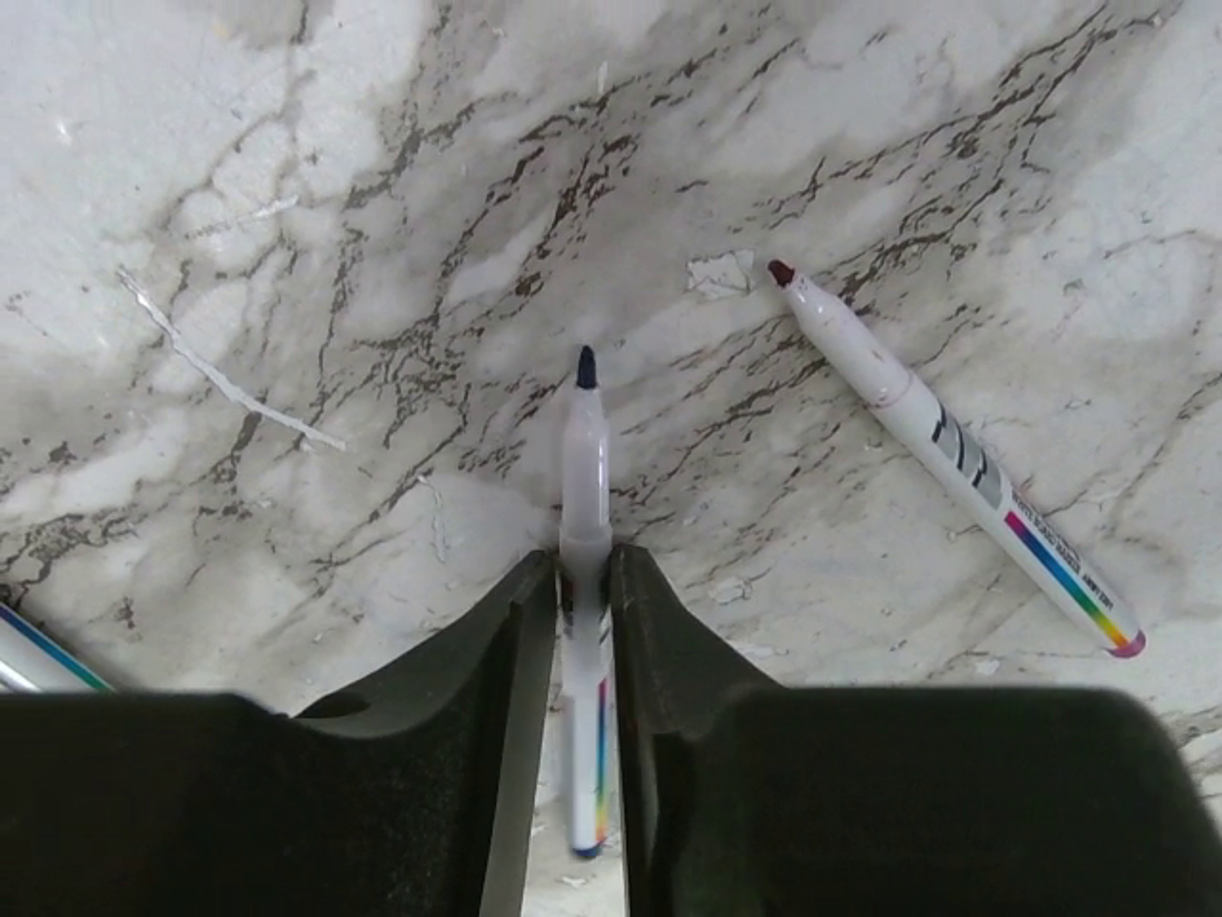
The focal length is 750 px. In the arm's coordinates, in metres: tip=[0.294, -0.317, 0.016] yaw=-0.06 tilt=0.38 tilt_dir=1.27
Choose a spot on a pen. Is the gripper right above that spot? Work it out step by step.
Pen: at (898, 396)
Where the gripper would land: (581, 561)
Error right in the image: about 0.054 m
Error up in the image: about 0.037 m
Image right, in the arm's axes = (cos(yaw), sin(yaw)) = (cos(-0.06), sin(-0.06)) = (0.998, -0.060)
Image up, in the arm's axes = (-sin(yaw), cos(yaw)) = (0.060, 0.998)
Move = error right * image right + error up * image up = 0.054 * (0.998, -0.060) + 0.037 * (0.060, 0.998) = (0.056, 0.034) m
Goal = tip + move = (0.294, -0.317) + (0.056, 0.034) = (0.350, -0.283) m
Length of the move = sqrt(0.056^2 + 0.034^2) = 0.066 m
Lined up (within 0.02 m)? 0.066 >= 0.02, so no
